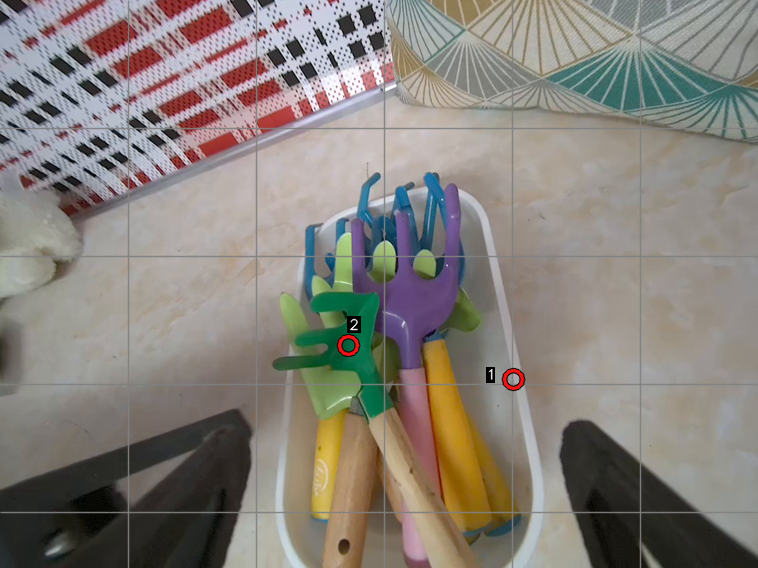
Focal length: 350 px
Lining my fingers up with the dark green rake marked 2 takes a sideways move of 3 centimetres left.
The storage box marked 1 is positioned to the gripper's right.
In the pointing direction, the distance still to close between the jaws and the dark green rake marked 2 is 11 centimetres.
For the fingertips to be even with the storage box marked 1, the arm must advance 9 centimetres.
